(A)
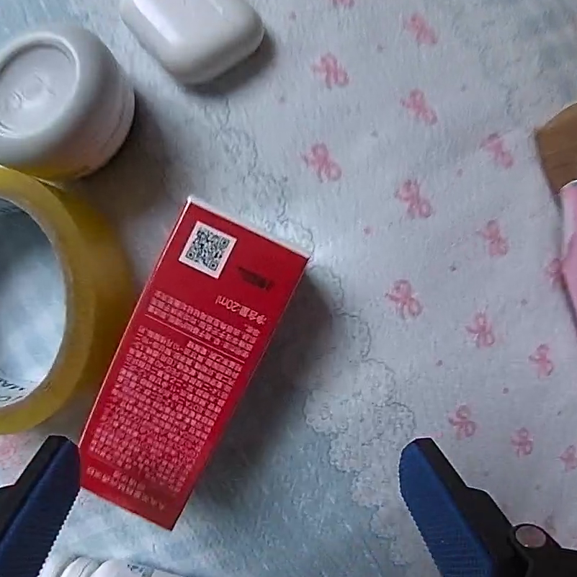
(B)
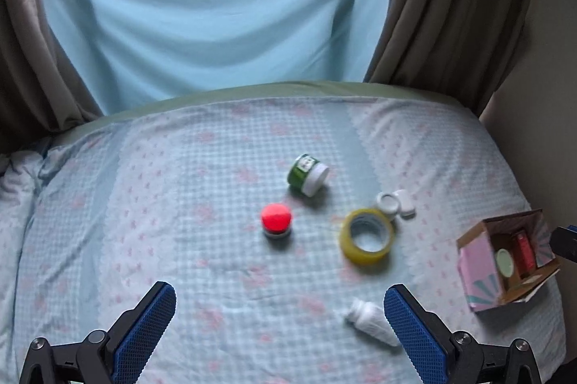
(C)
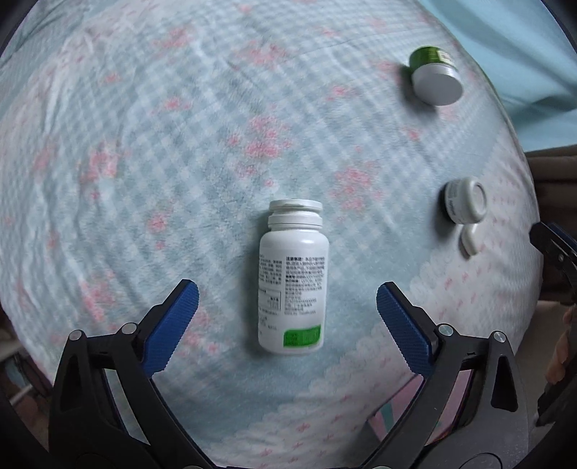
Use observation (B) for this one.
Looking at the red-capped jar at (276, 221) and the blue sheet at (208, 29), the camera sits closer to the red-capped jar.
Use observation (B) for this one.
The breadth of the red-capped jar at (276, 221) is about 5.3 cm.
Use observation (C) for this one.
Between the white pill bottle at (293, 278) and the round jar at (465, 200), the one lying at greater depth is the round jar.
